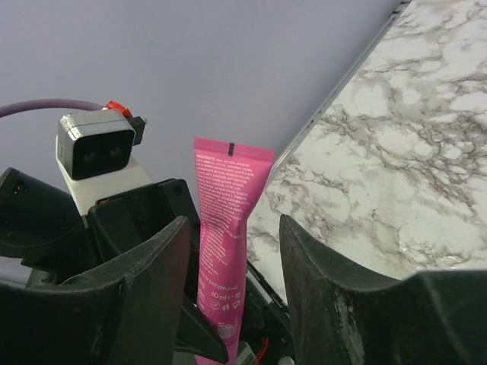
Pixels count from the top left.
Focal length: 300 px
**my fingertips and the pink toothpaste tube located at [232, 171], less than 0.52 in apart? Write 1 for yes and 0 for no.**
0

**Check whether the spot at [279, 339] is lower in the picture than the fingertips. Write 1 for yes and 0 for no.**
1

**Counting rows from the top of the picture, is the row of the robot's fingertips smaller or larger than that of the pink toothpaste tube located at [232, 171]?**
larger

